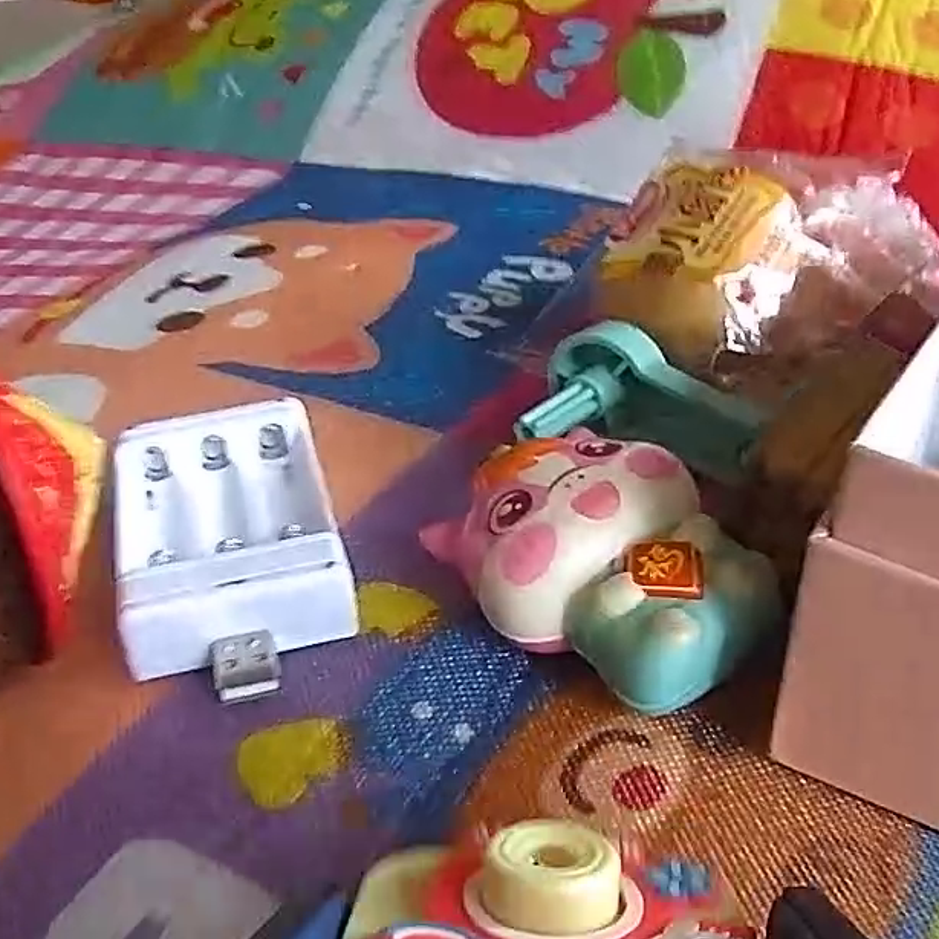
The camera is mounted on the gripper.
> Getting the white battery charger located at (227, 540) to the wrapped snack located at (724, 234) means moving it which way on screen, right or left?
right
> Could you work out how the white battery charger located at (227, 540) must move to reach the teal toy located at (647, 380), in terms of the camera's left/right, up/down and forward/back? Use cm. Use signs: + is right and up and forward.
[+9.0, +4.2, +4.1]
> Is the white battery charger located at (227, 540) narrow enough to be grasped by fingers that can open only to 2 cm? Reply YES or NO.
NO
